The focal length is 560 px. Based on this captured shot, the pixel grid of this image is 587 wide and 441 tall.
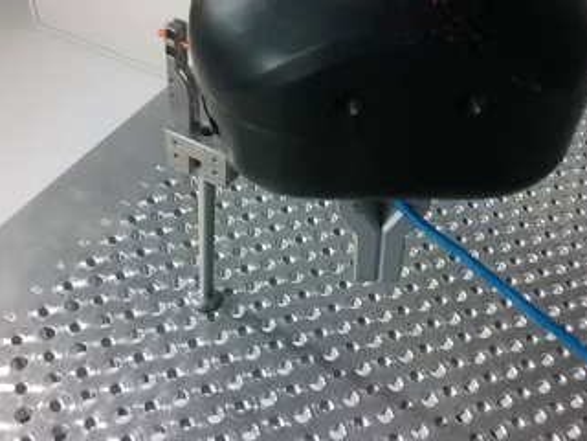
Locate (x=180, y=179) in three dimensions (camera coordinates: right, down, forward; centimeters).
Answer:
(-7.9, -2.9, 40.2)

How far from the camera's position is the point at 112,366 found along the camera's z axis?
0.301 m

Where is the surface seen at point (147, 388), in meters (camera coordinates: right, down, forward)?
(-0.075, 0.087, 0.294)

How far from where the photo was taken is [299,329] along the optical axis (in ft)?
1.077

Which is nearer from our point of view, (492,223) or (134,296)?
(134,296)

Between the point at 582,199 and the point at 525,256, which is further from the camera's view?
the point at 582,199

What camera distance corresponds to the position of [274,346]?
321 mm

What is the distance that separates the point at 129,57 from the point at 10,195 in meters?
0.584

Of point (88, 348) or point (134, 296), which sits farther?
point (134, 296)

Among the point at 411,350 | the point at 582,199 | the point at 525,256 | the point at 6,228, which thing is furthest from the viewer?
the point at 582,199

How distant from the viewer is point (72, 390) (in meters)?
0.289

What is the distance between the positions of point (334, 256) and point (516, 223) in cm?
15.0

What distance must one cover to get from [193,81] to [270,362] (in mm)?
161

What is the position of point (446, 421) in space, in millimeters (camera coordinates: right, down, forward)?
(84, 110, 299)

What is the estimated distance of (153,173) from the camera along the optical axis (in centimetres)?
40.1

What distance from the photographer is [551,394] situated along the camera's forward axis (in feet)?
1.045

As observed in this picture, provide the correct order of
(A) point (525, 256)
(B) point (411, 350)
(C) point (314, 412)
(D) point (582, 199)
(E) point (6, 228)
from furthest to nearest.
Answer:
1. (D) point (582, 199)
2. (A) point (525, 256)
3. (E) point (6, 228)
4. (B) point (411, 350)
5. (C) point (314, 412)

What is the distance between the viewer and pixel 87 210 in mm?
371

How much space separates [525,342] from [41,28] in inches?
70.03

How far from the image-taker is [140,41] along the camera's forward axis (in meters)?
1.619

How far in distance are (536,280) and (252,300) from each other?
19.8cm

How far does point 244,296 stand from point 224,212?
0.071m

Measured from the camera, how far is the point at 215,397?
29.5 centimetres
